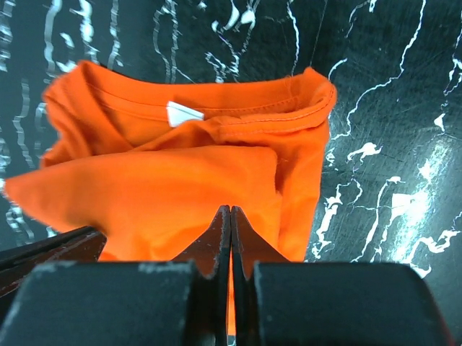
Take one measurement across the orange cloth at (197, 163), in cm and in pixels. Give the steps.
Real span ≈ 21.8 cm
Edge pixels: (42, 159), (321, 167)
Span in the image = √((321 - 42)² + (167 - 159)²) = 279 px
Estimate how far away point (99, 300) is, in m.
0.031
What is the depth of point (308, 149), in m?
0.189
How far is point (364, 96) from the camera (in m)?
0.191
